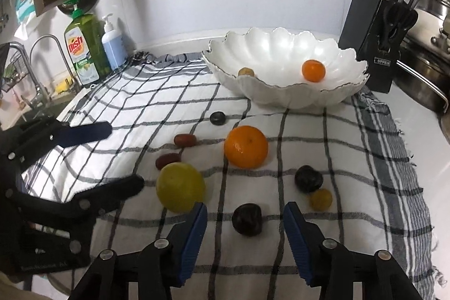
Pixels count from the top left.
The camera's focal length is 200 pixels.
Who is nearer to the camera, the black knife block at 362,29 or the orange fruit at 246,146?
the orange fruit
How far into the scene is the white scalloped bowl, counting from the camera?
38.9 cm
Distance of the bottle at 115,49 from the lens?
38.7 cm
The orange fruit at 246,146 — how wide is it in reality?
4.6 cm
